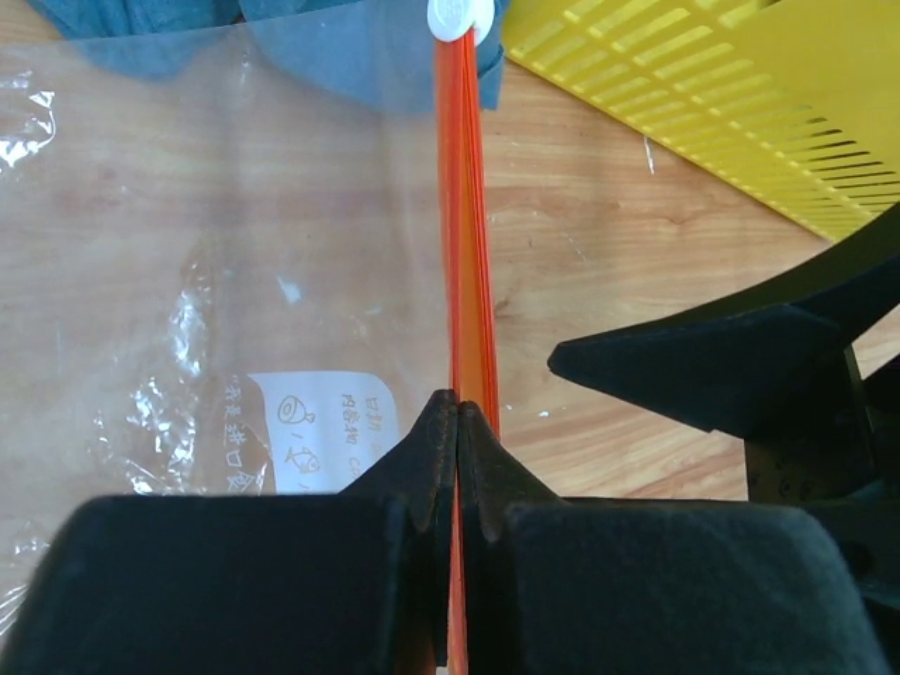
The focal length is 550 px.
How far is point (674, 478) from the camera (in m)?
0.393
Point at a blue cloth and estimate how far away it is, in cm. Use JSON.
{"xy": [335, 59], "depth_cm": 22.5}
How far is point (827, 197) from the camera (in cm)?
36.6
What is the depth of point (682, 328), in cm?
17.1
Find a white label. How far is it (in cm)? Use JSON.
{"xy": [332, 425], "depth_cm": 27.1}
